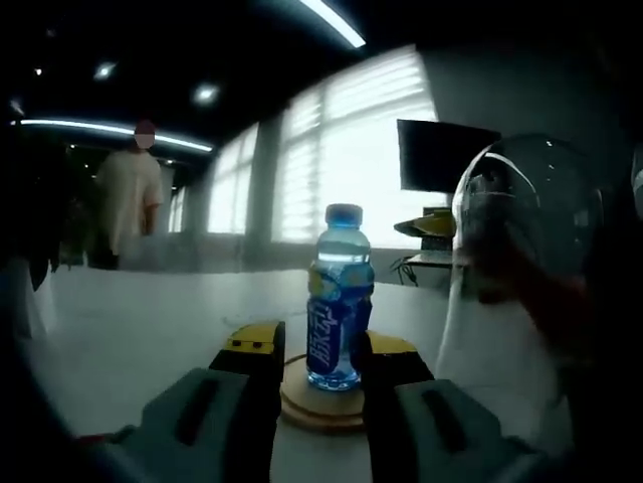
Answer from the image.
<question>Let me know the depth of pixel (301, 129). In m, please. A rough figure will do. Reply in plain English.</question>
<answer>It's roughly 2.3 m from the lens.</answer>
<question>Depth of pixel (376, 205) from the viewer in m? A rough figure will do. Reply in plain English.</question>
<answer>Close to 1.6 m.</answer>
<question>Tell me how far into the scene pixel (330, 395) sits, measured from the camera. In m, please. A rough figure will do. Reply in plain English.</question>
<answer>Its depth is about 0.2 m.</answer>
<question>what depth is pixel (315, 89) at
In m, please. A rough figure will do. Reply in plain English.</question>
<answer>Maybe 2.2 m.</answer>
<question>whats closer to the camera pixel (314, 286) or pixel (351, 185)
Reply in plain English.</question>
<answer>Pixel (314, 286).</answer>
